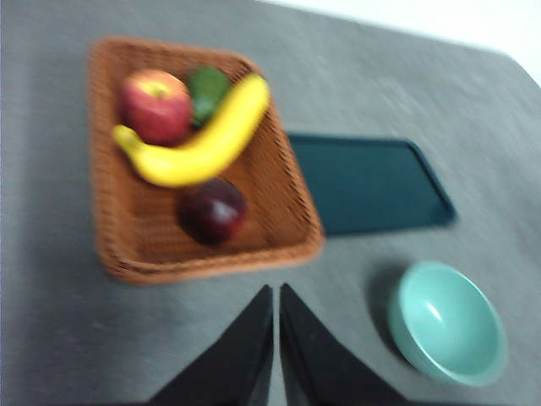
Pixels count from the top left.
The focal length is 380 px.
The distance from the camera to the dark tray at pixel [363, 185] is 0.52 m.
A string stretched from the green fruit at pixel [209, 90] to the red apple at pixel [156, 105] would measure 0.08 m.
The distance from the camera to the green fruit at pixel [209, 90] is 0.42 m.
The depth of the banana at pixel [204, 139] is 0.39 m.
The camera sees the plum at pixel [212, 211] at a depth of 0.33 m.
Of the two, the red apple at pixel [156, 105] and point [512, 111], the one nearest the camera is the red apple at pixel [156, 105].
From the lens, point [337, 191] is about 0.49 m away.
